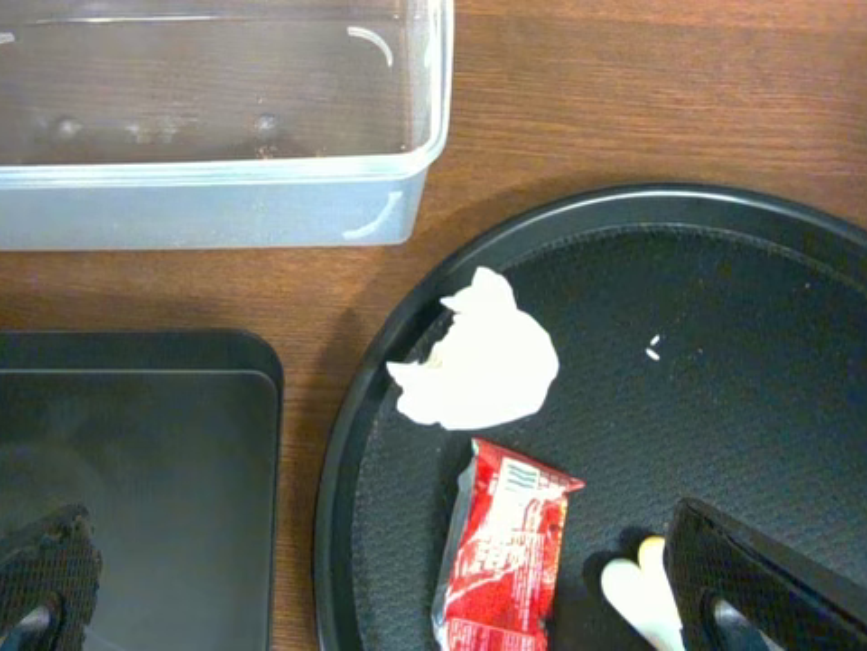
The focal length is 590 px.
Q: The shallow black rectangular tray @ [24, 452] would fall on which page of a book spread, right or left, if the image is printed as-is?
A: left
Q: Of the gripper's right or left sides in the wrist camera view, which one has the crumpled white tissue?
A: right
Q: Want the shallow black rectangular tray @ [24, 452] farther from the image centre? Push it from which side, left or right?
A: right
Q: Suppose the image is a map with north at the top. Is the red sachet @ [508, 545] north of the crumpled white tissue?
A: no
Q: If each object's y is its pixel distance from the top edge of the image, which is farther from zero, the crumpled white tissue or the red sachet @ [508, 545]?
A: the red sachet
